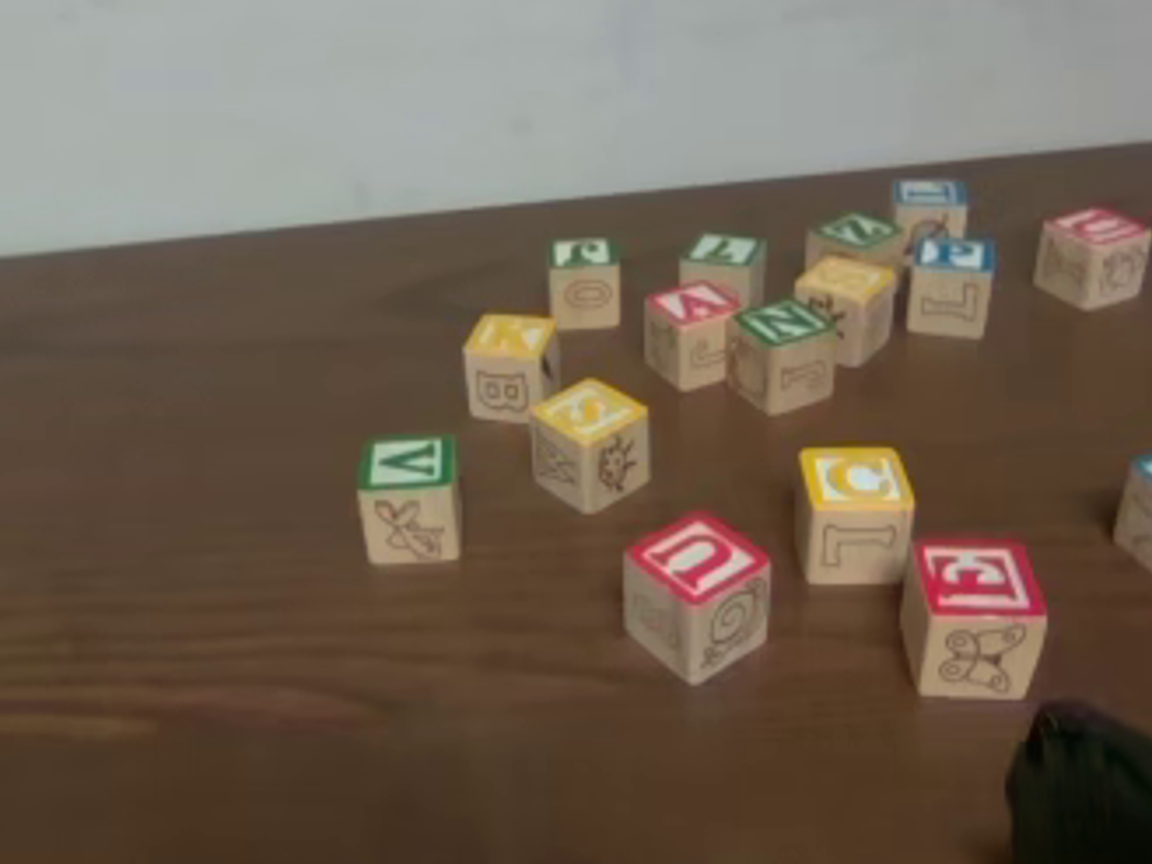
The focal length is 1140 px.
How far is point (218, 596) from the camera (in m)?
0.368
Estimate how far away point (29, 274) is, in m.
0.603
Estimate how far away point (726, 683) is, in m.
0.314
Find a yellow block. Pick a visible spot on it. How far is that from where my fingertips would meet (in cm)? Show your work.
Where the fingertips would meet: at (442, 769), depth ≈ 9.5 cm
Yellow block: at (852, 473), depth ≈ 34.0 cm
Forward = object depth - fingertip depth = 34.0 - 9.5 = 24.5 cm
Right of the fingertips ≈ 12.0 cm
Down from the fingertips ≈ -0.2 cm
Total distance = sqrt(forward^2 + right^2 + down^2) = sqrt(24.5^2 + 12.0^2 + (-0.2)^2) = 27.3 cm
